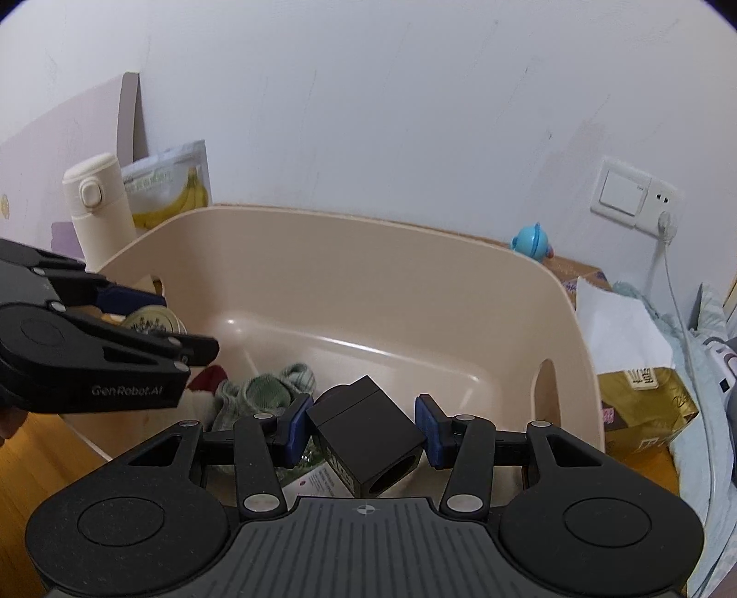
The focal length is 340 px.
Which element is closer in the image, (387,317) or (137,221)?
(387,317)

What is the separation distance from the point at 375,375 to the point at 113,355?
0.205 m

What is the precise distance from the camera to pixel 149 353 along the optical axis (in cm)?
12.6

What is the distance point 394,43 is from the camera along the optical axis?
33.9cm

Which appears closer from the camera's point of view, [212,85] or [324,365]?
[324,365]

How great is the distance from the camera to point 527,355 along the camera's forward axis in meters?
0.218

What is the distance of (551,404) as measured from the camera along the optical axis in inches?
6.63

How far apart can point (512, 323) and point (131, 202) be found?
40.6cm

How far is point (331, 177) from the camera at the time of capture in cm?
49.1

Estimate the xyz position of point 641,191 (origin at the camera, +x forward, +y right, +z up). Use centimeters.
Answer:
(35.7, 40.9, 19.6)

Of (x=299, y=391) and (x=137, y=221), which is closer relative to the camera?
(x=299, y=391)

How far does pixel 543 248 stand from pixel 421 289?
231 millimetres

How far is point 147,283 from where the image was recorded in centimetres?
23.2

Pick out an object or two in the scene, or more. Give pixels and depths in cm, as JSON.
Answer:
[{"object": "tilted black block", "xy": [369, 428], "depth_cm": 11.5}]

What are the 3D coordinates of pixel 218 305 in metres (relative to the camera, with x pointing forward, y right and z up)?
(0.308, -0.139, 0.018)

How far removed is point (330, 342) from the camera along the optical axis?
0.990 feet

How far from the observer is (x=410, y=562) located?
0.142 feet

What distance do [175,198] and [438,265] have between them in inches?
12.37
